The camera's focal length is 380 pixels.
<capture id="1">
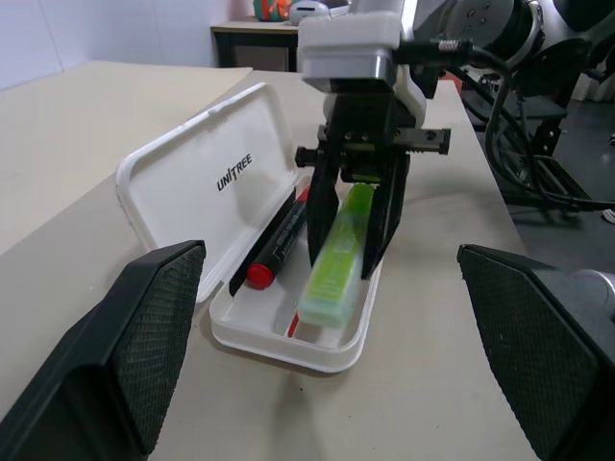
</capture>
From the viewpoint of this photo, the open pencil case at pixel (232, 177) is twenty-three centimetres away.
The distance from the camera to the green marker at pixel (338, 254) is twenty-two centimetres.
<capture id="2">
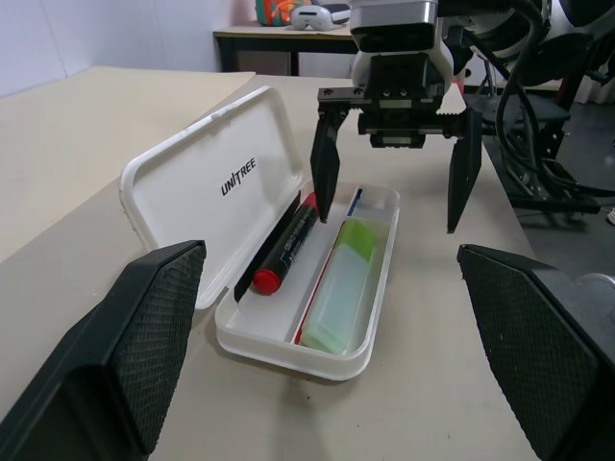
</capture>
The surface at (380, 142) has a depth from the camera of twenty-four centimetres.
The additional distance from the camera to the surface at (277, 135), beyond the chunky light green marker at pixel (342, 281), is six centimetres.
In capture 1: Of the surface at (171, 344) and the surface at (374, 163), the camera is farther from the surface at (374, 163).
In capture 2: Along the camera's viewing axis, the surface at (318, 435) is sixteen centimetres out.
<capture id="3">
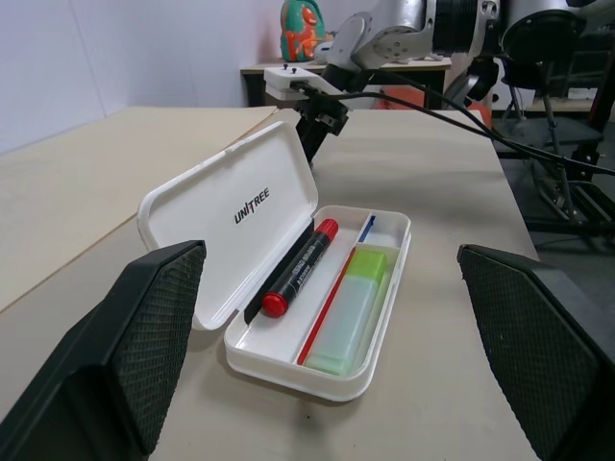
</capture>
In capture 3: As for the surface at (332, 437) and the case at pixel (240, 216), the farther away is the case at pixel (240, 216).
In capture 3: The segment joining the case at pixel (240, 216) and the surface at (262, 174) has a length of four centimetres.
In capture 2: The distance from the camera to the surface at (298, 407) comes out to seventeen centimetres.
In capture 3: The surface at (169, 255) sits eight centimetres from the camera.
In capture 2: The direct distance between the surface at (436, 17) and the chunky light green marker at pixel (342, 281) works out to fifteen centimetres.
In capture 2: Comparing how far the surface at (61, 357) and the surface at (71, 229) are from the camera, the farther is the surface at (71, 229).
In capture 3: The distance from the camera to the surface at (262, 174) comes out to thirty centimetres.
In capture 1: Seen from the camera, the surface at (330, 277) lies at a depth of twenty centimetres.
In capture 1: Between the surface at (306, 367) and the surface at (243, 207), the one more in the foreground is the surface at (306, 367).
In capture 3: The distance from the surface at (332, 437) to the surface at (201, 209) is fifteen centimetres.
